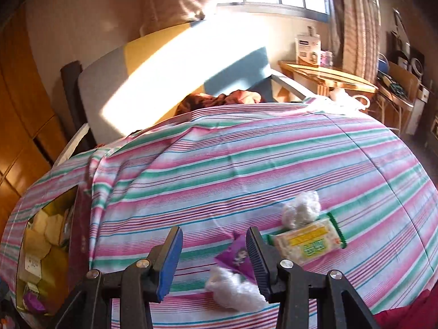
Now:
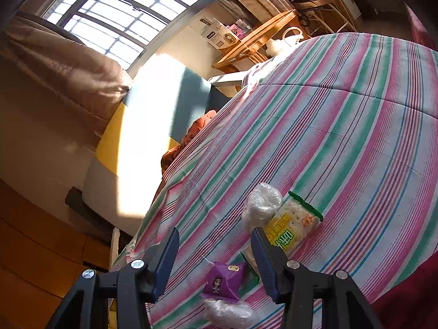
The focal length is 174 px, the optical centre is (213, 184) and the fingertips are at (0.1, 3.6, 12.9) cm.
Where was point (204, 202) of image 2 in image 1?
[233, 165]
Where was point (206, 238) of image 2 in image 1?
[222, 200]
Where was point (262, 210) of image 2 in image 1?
[308, 212]
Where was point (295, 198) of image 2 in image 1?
[331, 220]
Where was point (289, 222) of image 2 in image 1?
[324, 234]
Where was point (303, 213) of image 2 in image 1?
[335, 234]
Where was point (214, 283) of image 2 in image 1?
[238, 254]
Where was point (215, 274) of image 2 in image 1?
[241, 245]
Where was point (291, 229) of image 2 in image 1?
[324, 241]
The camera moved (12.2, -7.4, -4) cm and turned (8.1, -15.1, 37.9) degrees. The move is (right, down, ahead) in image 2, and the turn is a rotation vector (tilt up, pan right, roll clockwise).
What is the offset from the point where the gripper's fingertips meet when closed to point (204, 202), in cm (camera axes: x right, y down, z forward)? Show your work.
In image 1: (233, 165)
Lens distortion: small
With the camera's turn undone = (233, 165) rotated by (-8.1, 15.1, -37.9) degrees = (269, 164)
Parallax in x = 269 − 204 = 65 px
Pixels from centre = 269 − 213 = 56 px
Depth = (focal length × move right − pixels from centre × move ahead) ÷ parallax = (174 × 12.2 − 56 × (-4)) ÷ 65 = (2122.8 − (-224)) ÷ 65 = 2346.8 ÷ 65 = 36.1 cm
Right of the camera ≈ -1.9 cm
Down from the camera ≈ 3.9 cm
Offset = (right, down, depth) − fingertips = (-1.9, 3.9, 36.1) − (0.1, 3.6, 12.9) = (-2.0, 0.3, 23.2) cm
Would closing now pinch that exact spot? no
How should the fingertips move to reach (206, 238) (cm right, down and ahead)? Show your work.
In image 1: (222, 200)
Lens distortion: small
With the camera's turn undone = (222, 200) rotated by (-8.1, 15.1, -37.9) degrees = (284, 200)
Parallax in x = 284 − 206 = 78 px
Pixels from centre = 284 − 213 = 71 px
Depth = (focal length × move right − pixels from centre × move ahead) ÷ parallax = (174 × 12.2 − 71 × (-4)) ÷ 78 = (2122.8 − (-284)) ÷ 78 = 2406.8 ÷ 78 = 30.9 cm
Right of the camera ≈ -1.3 cm
Down from the camera ≈ 9.9 cm
Offset = (right, down, depth) − fingertips = (-1.3, 9.9, 30.9) − (0.1, 3.6, 12.9) = (-1.4, 6.3, 18.0) cm
Would closing now pinch that exact spot? no
